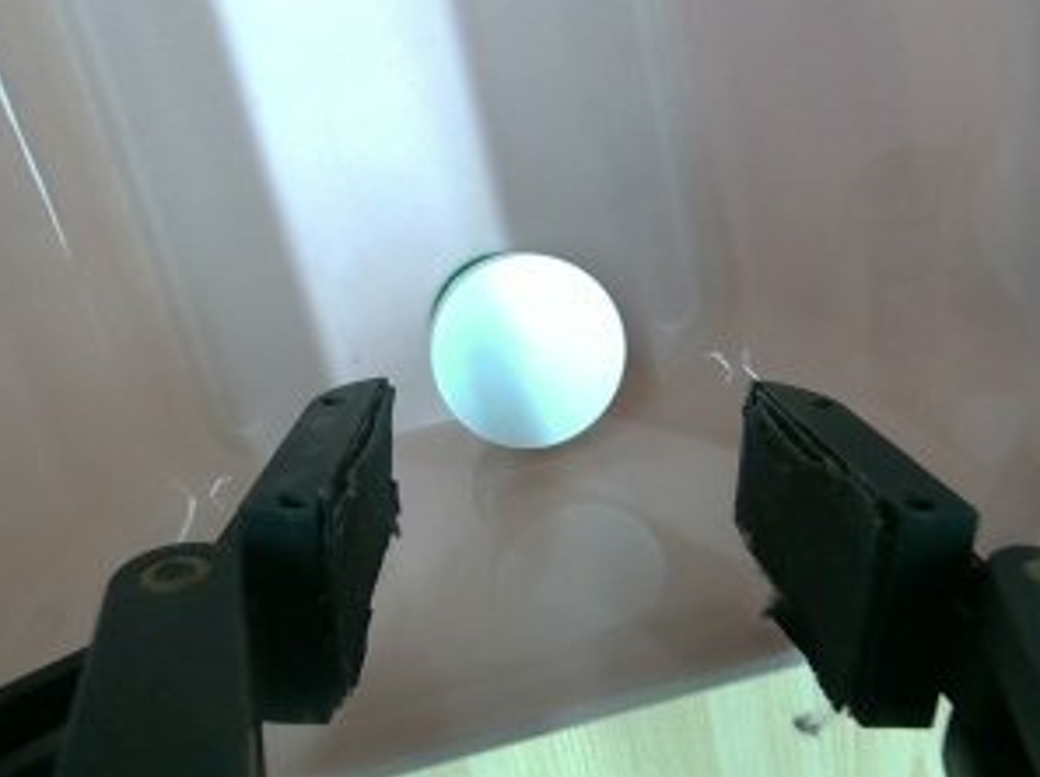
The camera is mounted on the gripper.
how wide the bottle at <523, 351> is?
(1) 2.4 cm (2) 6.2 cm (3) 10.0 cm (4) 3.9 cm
(4)
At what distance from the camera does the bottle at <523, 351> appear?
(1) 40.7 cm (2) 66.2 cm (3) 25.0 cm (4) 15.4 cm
(4)
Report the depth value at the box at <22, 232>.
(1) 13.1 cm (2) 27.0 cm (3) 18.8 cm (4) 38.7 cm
(3)
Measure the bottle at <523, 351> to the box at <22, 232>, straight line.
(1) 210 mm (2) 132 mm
(2)
